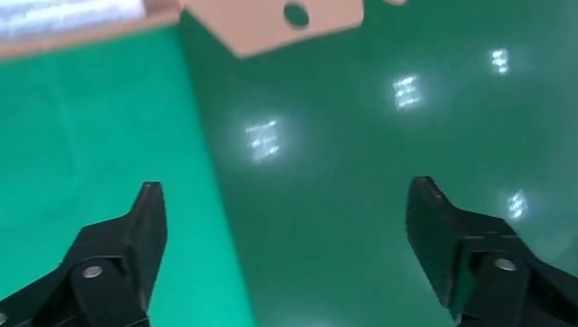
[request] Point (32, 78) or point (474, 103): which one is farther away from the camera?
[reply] point (474, 103)
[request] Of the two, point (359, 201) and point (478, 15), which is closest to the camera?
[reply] point (359, 201)
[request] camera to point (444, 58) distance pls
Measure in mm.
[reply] roughly 616 mm
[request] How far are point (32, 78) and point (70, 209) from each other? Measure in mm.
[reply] roughly 89 mm
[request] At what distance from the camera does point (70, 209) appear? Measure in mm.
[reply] roughly 327 mm
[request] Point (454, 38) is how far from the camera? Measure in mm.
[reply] roughly 630 mm
